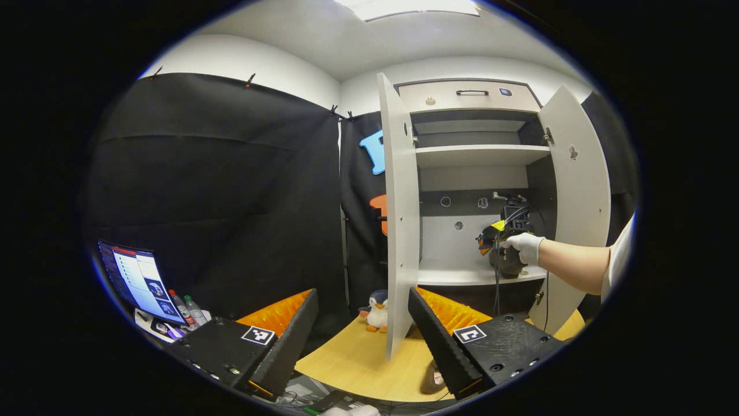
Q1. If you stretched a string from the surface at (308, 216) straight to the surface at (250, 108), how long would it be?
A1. about 766 mm

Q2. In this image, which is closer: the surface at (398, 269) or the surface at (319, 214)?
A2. the surface at (398, 269)

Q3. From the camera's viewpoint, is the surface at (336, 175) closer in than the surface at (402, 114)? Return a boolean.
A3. false

